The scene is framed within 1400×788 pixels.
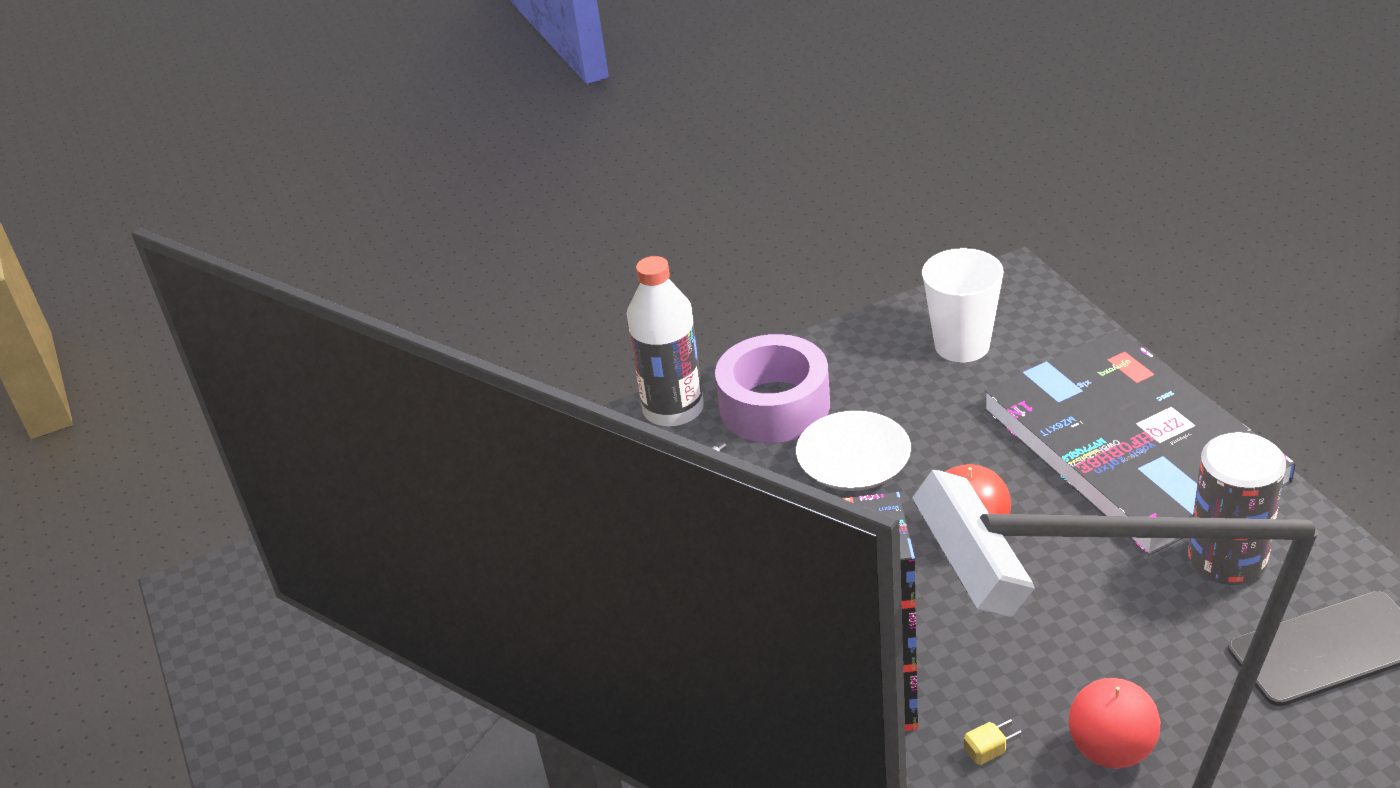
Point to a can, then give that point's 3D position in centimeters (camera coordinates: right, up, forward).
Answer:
(1239, 492), at (43.5, -7.9, 126.3)

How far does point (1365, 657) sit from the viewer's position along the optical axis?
1252 mm

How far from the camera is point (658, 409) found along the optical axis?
1.557 meters

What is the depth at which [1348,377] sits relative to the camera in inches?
104.73

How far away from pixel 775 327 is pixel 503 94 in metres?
1.170

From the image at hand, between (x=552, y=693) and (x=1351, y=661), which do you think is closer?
(x=552, y=693)

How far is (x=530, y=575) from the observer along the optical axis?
102.3cm

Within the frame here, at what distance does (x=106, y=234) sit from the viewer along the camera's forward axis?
3426mm

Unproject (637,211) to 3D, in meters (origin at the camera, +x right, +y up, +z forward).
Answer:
(-0.131, 0.383, 3.281)

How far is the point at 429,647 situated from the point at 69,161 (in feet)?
9.578

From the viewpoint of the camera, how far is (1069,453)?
1444 millimetres

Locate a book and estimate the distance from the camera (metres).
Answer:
[1116, 428], 1.464 metres

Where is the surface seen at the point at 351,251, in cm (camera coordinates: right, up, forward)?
(-72.9, 29.8, 327.4)

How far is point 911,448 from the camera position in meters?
1.507

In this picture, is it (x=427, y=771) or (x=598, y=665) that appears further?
(x=427, y=771)

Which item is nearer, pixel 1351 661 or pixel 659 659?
pixel 659 659

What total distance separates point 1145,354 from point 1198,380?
122.6 cm

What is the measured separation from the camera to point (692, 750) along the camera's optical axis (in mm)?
1035

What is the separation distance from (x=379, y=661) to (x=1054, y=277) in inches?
32.38
